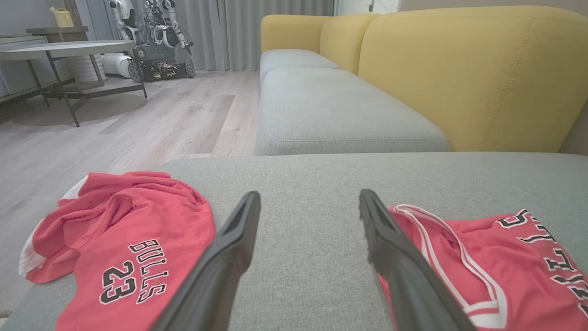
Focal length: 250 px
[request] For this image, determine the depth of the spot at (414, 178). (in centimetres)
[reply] 41.2 centimetres.
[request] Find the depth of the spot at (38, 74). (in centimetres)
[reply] 205.2 centimetres.
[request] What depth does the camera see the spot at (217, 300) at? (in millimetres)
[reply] 63 millimetres.
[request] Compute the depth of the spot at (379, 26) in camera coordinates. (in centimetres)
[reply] 133.1 centimetres.
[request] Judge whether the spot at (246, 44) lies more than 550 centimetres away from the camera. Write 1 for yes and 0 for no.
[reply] 0
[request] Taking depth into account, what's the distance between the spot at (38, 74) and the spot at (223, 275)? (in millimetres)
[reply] 2931 millimetres.
